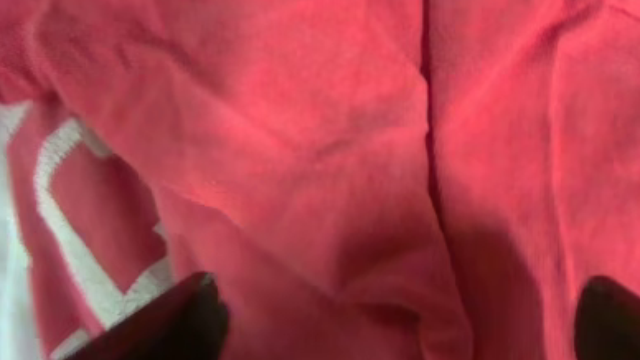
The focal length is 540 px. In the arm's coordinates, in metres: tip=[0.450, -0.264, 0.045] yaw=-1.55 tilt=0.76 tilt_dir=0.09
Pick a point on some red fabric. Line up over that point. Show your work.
Red fabric: pixel (408, 43)
Spot straight below the gripper: (399, 302)
Gap right in the image ≈ 0.001 m
Gap up in the image ≈ 0.058 m
Image right, in the arm's axes = (cos(yaw), sin(yaw)) = (cos(-1.55), sin(-1.55)) = (0.021, -1.000)
Image up, in the arm's axes = (-sin(yaw), cos(yaw)) = (1.000, 0.021)
Move = gap right × image right + gap up × image up = 0.001 × (0.021, -1.000) + 0.058 × (1.000, 0.021) = (0.058, 0.000) m
New position = tip + move = (0.450, -0.264) + (0.058, 0.000) = (0.508, -0.264) m
Distance to move = √(0.058² + 0.000²) = 0.058 m
Lined up before the move (within 0.02 m)? 0.058 ≥ 0.02, so no
